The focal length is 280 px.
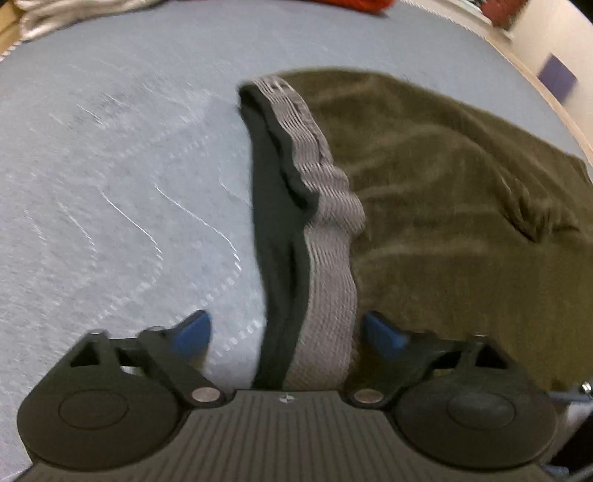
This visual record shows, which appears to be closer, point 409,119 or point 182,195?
point 182,195

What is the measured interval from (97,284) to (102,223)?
0.162 ft

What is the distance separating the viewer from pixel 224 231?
19.0 centimetres

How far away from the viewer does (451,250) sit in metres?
0.206

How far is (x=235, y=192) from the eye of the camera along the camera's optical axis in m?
0.206

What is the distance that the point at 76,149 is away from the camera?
203mm

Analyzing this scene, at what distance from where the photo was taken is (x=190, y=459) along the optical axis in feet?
0.132

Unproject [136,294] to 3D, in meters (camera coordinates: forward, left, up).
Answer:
(0.161, 0.102, -0.029)

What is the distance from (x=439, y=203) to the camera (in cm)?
22.4

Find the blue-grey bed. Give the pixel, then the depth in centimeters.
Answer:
[111,185], 19.2 centimeters

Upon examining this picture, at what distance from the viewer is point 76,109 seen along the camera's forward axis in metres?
0.228

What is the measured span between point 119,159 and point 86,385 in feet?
0.712

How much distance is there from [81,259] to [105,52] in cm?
41.1

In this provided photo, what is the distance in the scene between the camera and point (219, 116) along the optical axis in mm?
243

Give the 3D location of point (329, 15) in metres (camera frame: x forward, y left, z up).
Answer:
(0.469, -0.091, 0.554)

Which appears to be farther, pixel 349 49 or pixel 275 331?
pixel 349 49

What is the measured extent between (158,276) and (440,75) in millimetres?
584

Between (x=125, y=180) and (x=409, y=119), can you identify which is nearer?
(x=125, y=180)
